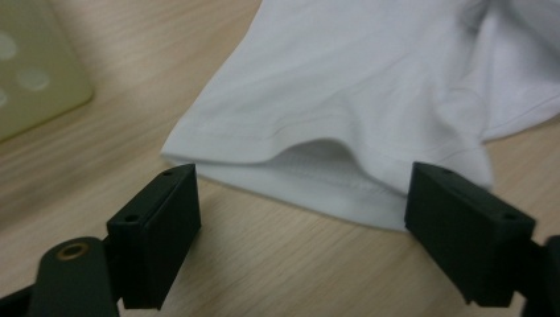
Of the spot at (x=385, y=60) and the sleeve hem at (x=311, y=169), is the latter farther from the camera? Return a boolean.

false

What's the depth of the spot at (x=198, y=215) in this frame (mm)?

104 mm

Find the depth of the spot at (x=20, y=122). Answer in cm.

12.1 cm

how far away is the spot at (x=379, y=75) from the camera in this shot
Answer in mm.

134 mm

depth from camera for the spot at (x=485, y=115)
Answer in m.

0.121 m

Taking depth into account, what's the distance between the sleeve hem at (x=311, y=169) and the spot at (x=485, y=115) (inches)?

3.2 in

